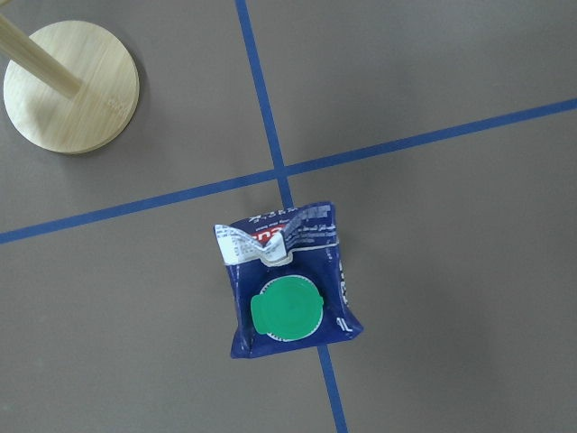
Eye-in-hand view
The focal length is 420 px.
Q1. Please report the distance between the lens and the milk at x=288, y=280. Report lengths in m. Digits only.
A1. 0.205

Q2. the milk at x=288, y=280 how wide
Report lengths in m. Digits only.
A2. 0.055

